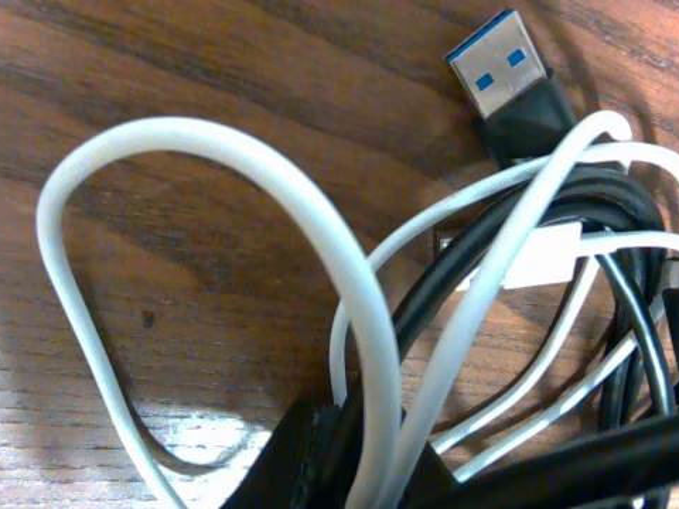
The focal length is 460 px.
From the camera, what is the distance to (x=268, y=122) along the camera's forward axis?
0.239 feet

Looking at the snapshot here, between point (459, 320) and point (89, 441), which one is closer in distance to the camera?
point (459, 320)

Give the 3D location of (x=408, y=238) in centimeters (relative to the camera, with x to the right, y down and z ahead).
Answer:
(1.3, -0.3, 8.5)

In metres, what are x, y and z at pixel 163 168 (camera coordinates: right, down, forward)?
(-0.027, -0.013, 0.071)

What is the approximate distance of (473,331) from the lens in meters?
0.06

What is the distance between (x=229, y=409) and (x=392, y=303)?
0.04 meters

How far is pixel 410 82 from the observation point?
7.7 centimetres

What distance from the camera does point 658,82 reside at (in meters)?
0.09

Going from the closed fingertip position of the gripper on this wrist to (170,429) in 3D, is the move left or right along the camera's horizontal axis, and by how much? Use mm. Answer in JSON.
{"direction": "left", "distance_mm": 31}

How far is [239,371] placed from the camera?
0.09 meters

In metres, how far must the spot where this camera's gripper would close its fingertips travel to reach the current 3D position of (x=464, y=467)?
0.04

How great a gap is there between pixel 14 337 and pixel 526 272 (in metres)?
0.09

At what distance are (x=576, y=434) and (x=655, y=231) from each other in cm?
6.2

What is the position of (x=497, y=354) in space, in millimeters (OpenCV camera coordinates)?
(36, 23, 105)

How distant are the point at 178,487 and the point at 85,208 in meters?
0.06

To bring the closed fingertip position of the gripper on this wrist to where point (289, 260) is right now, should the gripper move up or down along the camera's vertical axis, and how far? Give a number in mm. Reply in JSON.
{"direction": "up", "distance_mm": 33}

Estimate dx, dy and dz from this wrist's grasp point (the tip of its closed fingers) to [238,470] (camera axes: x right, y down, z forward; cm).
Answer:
(-2.0, 1.1, 0.0)

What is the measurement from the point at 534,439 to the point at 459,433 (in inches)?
0.96

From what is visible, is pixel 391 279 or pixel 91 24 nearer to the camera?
pixel 91 24

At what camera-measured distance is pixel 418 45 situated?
75 millimetres

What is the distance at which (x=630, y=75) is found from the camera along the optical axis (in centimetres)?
8.9

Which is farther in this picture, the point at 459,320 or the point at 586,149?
the point at 586,149

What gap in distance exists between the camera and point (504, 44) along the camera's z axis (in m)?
0.07

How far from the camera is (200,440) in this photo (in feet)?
0.30

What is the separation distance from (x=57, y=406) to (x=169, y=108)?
0.182 feet
